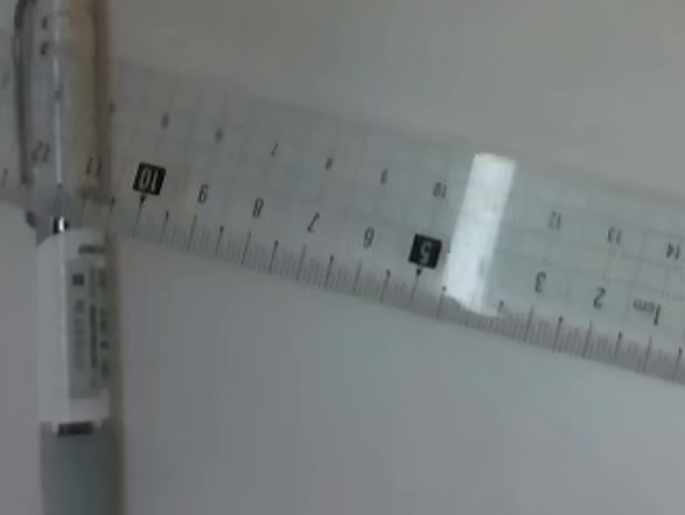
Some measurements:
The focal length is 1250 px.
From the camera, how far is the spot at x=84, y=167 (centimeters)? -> roughly 23.2 centimeters
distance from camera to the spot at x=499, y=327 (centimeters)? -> roughly 21.1 centimeters
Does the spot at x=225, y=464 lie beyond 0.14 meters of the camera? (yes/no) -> yes
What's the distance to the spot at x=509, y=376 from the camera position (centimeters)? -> roughly 21.0 centimeters
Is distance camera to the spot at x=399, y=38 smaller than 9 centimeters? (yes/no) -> no
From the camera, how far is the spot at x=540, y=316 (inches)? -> roughly 8.2 inches
